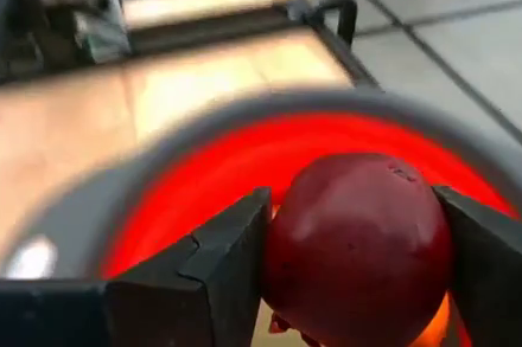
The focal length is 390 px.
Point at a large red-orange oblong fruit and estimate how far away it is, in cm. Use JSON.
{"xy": [358, 250], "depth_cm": 7.8}
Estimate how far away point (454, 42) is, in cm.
218.4
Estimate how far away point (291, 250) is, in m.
0.082
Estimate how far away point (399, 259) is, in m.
0.078
